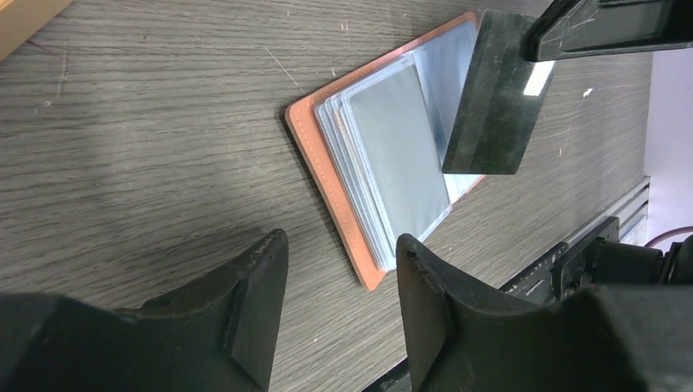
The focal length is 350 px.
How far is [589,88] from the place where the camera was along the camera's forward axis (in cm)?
38.1

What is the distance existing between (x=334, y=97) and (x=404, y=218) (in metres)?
0.072

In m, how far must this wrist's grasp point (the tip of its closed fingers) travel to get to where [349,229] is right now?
0.023

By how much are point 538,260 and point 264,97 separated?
0.319 m

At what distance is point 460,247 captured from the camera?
25.0 cm

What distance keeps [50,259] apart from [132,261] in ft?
0.073

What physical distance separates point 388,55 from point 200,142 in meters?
0.108

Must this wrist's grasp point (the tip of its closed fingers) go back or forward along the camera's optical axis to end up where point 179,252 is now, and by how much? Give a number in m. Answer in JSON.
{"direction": "back", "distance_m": 0.019}

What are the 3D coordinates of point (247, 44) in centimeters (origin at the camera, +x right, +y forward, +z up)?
(-3.9, 13.8, 6.0)

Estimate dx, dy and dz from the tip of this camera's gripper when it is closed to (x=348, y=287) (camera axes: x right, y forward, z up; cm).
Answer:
(0.4, 3.6, -2.9)

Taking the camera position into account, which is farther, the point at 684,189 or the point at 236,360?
the point at 684,189

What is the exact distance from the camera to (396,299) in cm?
21.2

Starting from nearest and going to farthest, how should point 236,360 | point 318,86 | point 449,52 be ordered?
point 236,360, point 318,86, point 449,52

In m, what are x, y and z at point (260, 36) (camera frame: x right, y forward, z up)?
(-0.034, 0.141, 0.065)

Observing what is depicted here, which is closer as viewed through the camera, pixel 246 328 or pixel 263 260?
pixel 246 328

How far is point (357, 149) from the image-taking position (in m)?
0.161

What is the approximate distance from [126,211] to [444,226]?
18.3cm

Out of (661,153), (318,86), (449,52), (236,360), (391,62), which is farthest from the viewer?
(661,153)

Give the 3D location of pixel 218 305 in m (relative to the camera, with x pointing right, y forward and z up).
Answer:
(-0.026, 0.073, -0.022)

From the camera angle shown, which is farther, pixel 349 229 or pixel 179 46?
pixel 349 229

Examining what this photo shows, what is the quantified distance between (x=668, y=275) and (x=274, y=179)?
42.2 cm

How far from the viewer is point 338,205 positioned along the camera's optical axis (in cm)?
16.6

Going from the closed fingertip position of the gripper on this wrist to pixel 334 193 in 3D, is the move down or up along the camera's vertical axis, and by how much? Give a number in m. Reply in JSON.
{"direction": "up", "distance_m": 0.020}

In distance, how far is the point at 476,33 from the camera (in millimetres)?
225

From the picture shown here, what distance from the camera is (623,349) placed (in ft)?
0.103

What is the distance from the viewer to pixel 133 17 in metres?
0.113

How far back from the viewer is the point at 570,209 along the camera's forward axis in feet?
1.258
